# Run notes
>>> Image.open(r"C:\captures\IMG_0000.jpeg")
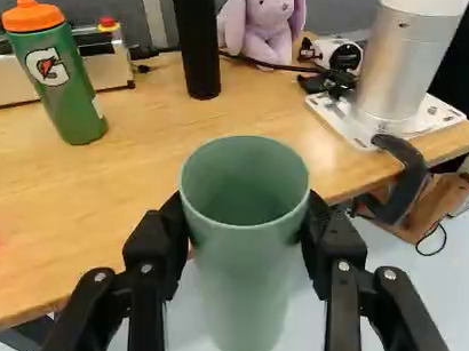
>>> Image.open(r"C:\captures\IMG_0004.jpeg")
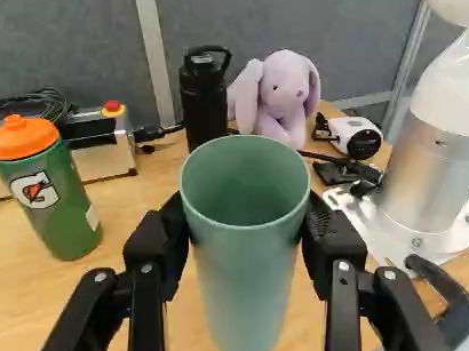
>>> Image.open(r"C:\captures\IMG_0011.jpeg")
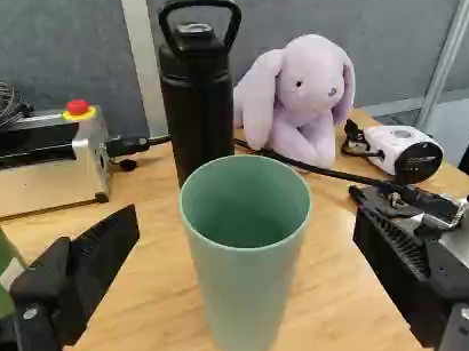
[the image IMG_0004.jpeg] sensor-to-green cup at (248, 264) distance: 14.7 centimetres.
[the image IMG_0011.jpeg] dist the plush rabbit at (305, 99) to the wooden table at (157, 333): 33.9 centimetres.
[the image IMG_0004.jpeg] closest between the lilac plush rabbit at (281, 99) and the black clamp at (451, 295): The black clamp.
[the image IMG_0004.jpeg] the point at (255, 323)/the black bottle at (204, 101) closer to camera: The point at (255, 323).
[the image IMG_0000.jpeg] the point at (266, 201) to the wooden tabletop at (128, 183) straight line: 27.2 centimetres.
